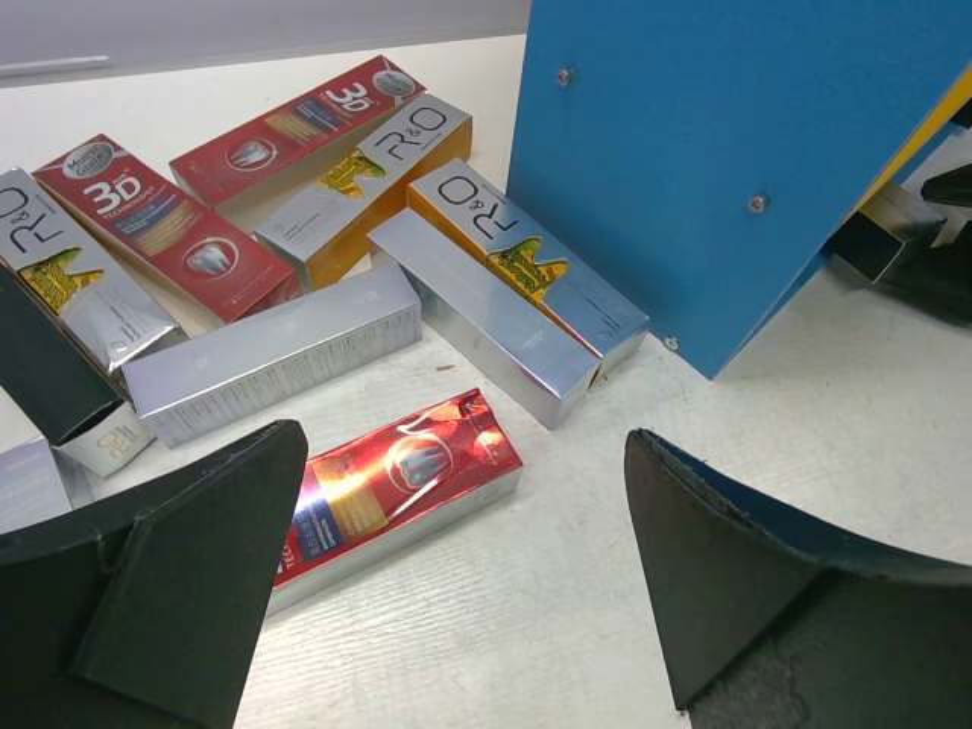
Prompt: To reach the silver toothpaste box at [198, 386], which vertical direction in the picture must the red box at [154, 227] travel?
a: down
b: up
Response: a: down

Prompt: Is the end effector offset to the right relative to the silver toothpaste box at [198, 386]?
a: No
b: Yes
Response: b: Yes

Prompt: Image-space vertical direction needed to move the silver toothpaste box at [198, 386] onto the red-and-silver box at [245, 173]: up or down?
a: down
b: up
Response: b: up

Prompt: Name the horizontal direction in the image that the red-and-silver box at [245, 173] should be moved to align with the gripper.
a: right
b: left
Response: a: right

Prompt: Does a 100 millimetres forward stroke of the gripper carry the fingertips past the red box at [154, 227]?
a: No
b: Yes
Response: a: No

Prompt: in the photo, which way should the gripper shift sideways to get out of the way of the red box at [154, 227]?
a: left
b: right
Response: b: right

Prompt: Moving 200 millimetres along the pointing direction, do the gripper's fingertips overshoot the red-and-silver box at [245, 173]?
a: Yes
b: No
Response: b: No

